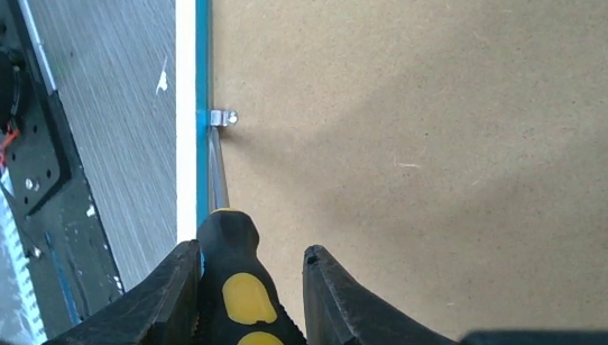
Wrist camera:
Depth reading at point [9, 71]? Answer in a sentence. It's about 355 mm away.
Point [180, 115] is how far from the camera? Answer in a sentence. The camera is 264 mm from point [180, 115].
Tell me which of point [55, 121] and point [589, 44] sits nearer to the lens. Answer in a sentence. I'd say point [589, 44].
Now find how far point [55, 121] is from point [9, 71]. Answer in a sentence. I get 54 mm.
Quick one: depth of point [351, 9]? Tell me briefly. Roughly 218 mm.
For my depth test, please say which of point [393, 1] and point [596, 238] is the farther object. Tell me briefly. Point [393, 1], by depth.
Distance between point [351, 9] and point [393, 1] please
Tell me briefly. About 19 mm apart.
